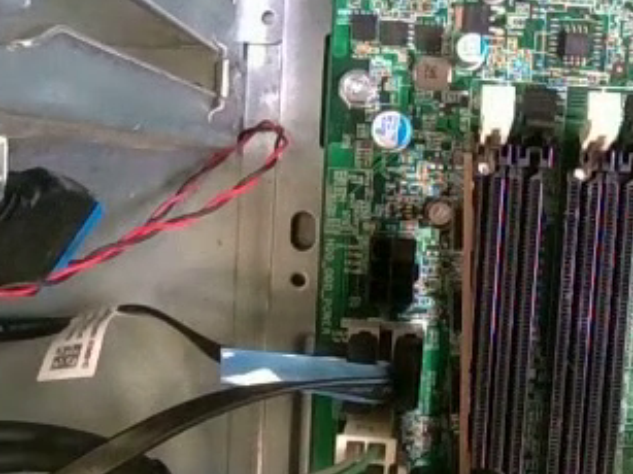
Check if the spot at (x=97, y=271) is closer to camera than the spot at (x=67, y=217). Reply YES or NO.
NO
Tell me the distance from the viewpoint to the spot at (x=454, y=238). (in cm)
17.5
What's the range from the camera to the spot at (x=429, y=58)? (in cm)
17.3
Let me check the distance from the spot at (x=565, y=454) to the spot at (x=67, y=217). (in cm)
11.4
